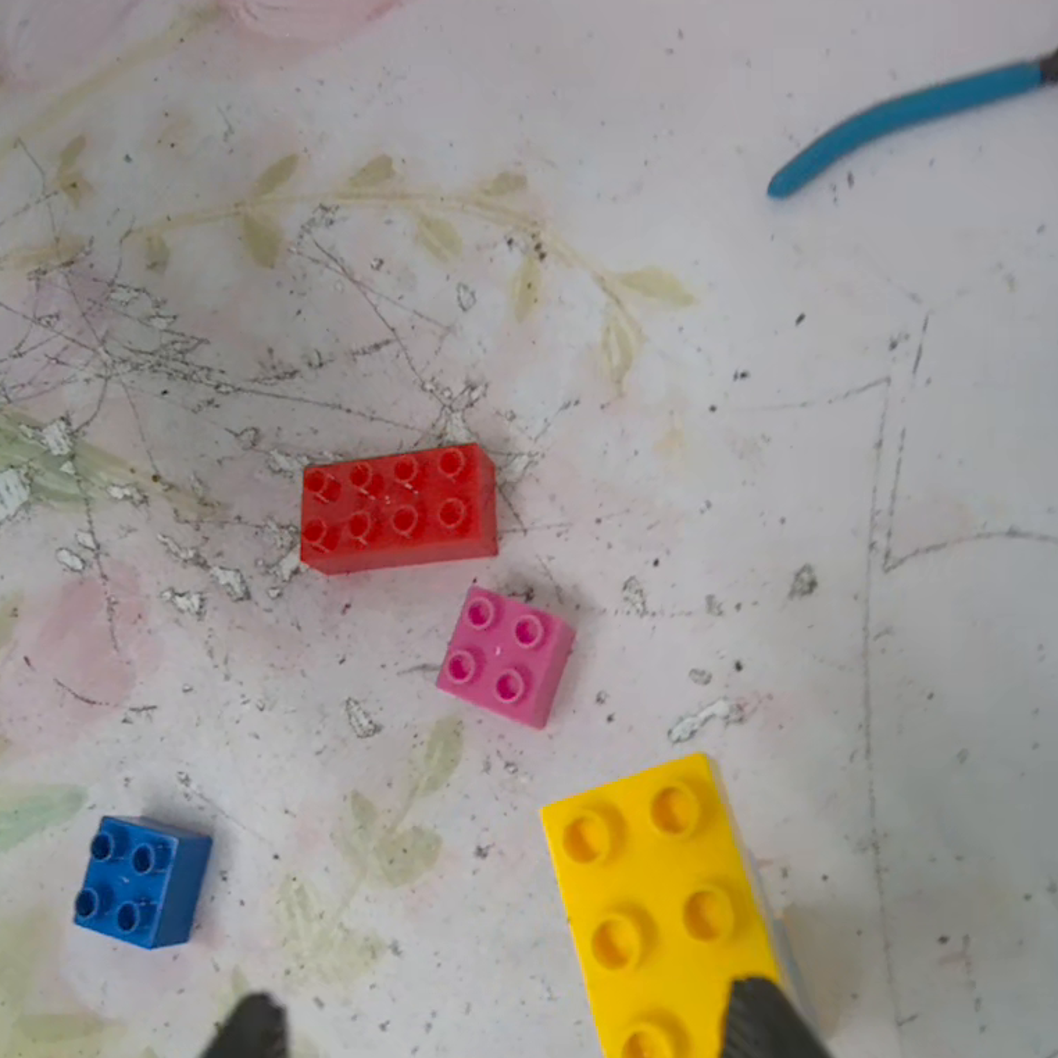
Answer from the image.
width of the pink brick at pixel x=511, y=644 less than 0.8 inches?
no
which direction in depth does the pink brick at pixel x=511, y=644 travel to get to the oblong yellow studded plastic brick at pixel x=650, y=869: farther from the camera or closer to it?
closer
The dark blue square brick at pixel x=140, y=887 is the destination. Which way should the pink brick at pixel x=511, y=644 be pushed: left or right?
left
